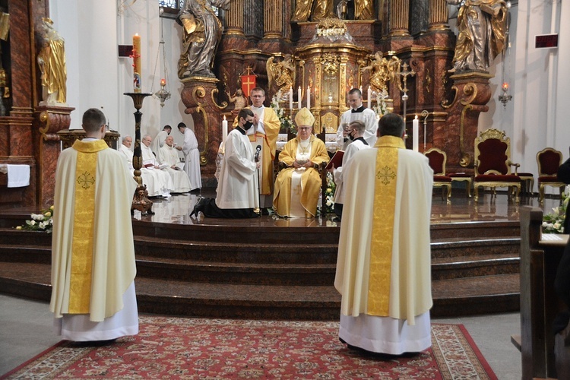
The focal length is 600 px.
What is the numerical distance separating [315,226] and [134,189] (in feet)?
8.42

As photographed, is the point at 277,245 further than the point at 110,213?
Yes

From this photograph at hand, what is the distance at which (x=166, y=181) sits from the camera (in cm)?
1259

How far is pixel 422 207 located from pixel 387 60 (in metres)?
10.6

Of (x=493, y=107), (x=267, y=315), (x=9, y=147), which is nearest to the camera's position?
(x=267, y=315)

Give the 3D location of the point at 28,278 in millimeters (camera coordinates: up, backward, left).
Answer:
(-933, -6316, 2702)

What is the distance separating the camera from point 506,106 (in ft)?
45.8

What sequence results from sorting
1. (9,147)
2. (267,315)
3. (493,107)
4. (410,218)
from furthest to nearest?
(493,107) → (9,147) → (267,315) → (410,218)

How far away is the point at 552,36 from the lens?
40.5 ft

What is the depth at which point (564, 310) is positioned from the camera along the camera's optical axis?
311 cm

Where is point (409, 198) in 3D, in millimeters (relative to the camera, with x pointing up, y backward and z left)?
(-61, -4184, -867)

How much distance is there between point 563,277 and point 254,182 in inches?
218

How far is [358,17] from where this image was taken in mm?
14789

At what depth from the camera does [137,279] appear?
623 cm

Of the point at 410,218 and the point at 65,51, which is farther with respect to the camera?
the point at 65,51

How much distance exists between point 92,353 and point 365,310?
6.53 feet

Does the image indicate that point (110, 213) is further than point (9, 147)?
No

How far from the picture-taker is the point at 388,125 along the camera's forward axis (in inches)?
167

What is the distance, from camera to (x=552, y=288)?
131 inches

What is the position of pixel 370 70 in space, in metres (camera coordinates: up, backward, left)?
(2.80, -14.00, -2.00)

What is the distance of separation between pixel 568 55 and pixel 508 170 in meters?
2.67

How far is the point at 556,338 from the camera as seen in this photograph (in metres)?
2.88

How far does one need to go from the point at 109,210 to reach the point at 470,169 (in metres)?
10.6
